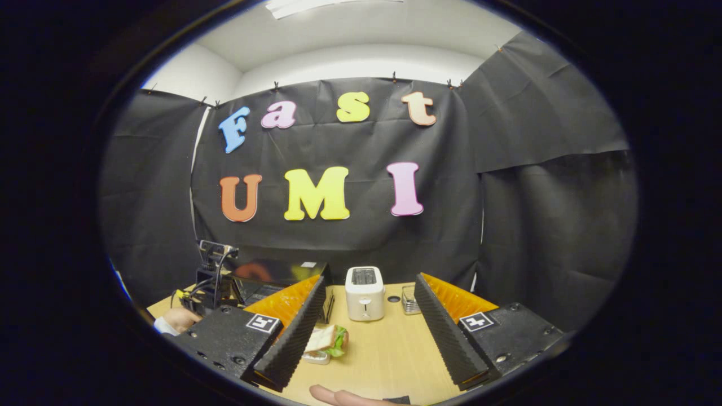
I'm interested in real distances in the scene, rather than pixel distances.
1. For the log: distance between the spot at pixel (514, 179) and the spot at pixel (438, 155)?
Approximately 43 cm.
2. Is it the case that the spot at pixel (330, 91) lies farther from the camera than the spot at pixel (511, 162)?
yes
3. How far would I have to move to get from the spot at pixel (353, 140) to the spot at pixel (479, 247) in a straight line?
Around 97 cm, point to point.
4. What's the range from the camera to the spot at pixel (353, 140)?
90 cm.
5. What's the range from the camera to the spot at pixel (514, 179)?
Roughly 56 cm.
